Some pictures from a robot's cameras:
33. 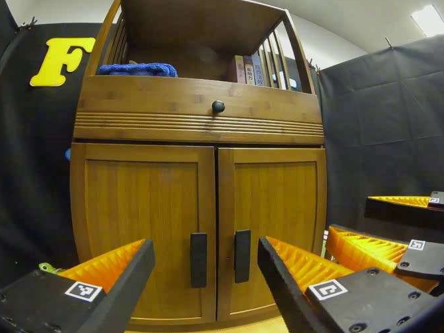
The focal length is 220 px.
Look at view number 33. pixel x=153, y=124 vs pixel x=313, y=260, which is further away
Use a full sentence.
Out of pixel x=153, y=124 and pixel x=313, y=260, the one further from the camera is pixel x=153, y=124.

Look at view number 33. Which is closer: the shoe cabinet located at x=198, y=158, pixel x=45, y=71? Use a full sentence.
Between the shoe cabinet located at x=198, y=158 and pixel x=45, y=71, the lens is nearest to the shoe cabinet located at x=198, y=158.

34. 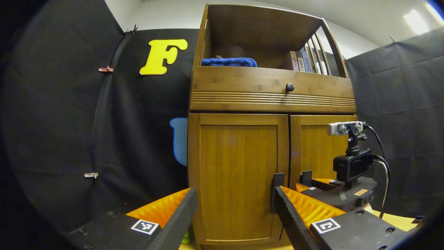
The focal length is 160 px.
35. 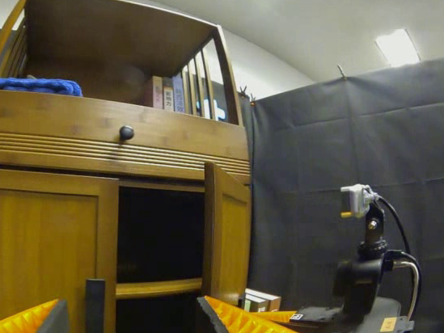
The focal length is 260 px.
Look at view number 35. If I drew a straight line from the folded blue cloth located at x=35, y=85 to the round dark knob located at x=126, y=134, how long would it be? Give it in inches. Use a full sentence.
Measured point to point, the folded blue cloth located at x=35, y=85 and the round dark knob located at x=126, y=134 are 9.1 in apart.

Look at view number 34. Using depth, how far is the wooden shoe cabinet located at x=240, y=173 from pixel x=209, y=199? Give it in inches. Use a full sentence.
Measured point to point, the wooden shoe cabinet located at x=240, y=173 and pixel x=209, y=199 are 5.1 in apart.

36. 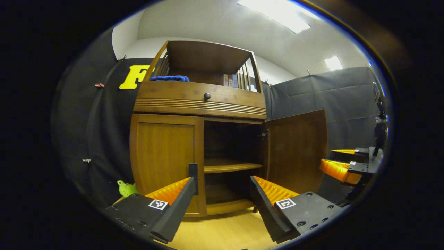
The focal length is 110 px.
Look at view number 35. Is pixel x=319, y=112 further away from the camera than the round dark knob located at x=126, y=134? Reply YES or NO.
YES

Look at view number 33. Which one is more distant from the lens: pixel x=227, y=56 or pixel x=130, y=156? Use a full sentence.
Given pixel x=227, y=56 and pixel x=130, y=156, the farther one from the lens is pixel x=227, y=56.

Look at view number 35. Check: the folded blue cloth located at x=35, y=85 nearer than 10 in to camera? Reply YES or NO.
NO

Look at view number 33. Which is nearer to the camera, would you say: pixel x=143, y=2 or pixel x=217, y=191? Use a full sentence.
In the depth comparison of pixel x=143, y=2 and pixel x=217, y=191, the closer one is pixel x=217, y=191.

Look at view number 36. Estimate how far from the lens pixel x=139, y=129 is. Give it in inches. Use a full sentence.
The range from the camera to pixel x=139, y=129 is 12.7 in.

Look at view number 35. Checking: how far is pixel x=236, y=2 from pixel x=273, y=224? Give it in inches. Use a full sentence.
Pixel x=236, y=2 and pixel x=273, y=224 are 78.1 in apart.

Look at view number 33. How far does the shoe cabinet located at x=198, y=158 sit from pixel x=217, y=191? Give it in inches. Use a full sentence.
The real-world distance between pixel x=217, y=191 and the shoe cabinet located at x=198, y=158 is approximately 3.3 in.

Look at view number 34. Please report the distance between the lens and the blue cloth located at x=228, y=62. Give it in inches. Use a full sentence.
Looking through the camera, the blue cloth located at x=228, y=62 is about 20.1 in away.

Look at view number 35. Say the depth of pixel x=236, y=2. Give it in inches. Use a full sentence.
The estimated depth of pixel x=236, y=2 from the camera is 72.8 in.

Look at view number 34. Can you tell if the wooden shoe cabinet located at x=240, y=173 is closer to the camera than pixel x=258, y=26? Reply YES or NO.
YES

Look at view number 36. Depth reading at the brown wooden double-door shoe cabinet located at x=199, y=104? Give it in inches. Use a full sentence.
Seen from the camera, the brown wooden double-door shoe cabinet located at x=199, y=104 lies at a depth of 16.0 in.

